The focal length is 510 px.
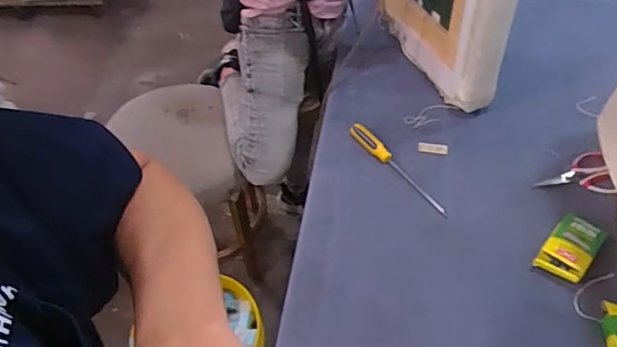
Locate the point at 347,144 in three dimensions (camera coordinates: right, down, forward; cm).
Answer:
(8.6, -6.4, 111.3)

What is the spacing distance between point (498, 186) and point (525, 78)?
0.387 m

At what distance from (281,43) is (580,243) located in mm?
775

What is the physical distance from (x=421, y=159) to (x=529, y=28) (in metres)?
0.657

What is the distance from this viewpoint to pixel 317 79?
1.438 metres

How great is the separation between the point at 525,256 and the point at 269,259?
1.109 m

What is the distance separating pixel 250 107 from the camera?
4.128 feet

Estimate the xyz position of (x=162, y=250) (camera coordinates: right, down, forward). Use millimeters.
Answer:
(-104, 55, 362)

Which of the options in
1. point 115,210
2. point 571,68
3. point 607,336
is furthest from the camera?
point 571,68

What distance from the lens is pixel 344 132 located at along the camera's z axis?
1131 millimetres

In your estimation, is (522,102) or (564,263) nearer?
(564,263)

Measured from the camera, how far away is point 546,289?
0.857m

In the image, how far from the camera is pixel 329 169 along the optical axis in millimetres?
1078

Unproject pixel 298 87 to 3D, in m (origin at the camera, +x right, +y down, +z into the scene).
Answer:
(-0.025, -0.216, 1.271)

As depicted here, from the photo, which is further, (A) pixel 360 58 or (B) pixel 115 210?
(A) pixel 360 58

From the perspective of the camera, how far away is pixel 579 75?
4.211ft

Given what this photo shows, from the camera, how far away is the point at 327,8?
1.240m

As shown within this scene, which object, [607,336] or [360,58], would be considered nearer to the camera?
[607,336]

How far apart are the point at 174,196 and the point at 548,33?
1352 mm

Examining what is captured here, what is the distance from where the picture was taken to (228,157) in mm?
1361

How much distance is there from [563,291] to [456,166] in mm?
323

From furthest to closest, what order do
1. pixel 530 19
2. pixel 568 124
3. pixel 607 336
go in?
pixel 530 19
pixel 568 124
pixel 607 336

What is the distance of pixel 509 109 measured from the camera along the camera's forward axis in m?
1.158
